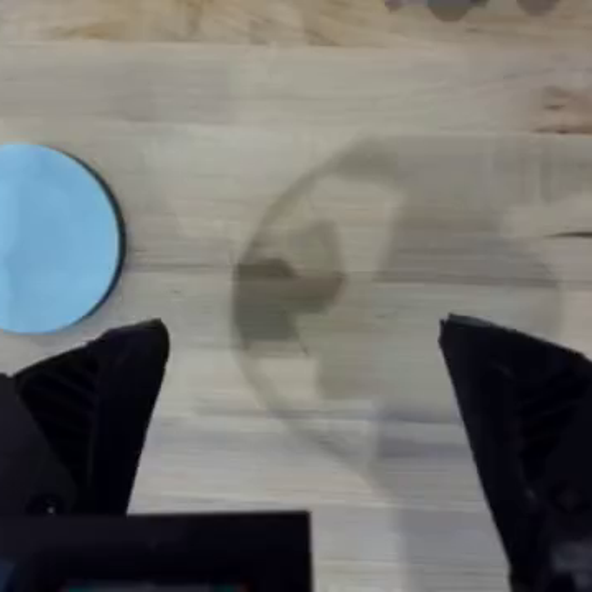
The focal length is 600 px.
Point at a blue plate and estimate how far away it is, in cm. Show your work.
Position in the image: (27, 216)
Opposite edges: (27, 145), (27, 333)
Apparent size = 333 − 145 = 188 px
Real size ≈ 11.4 cm
Distance from the camera = focal length × real size ÷ apparent size = 600 × 11.4 ÷ 188 = 36.4 cm
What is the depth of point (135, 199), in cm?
36.7
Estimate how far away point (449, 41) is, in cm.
34.8
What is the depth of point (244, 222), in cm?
36.6
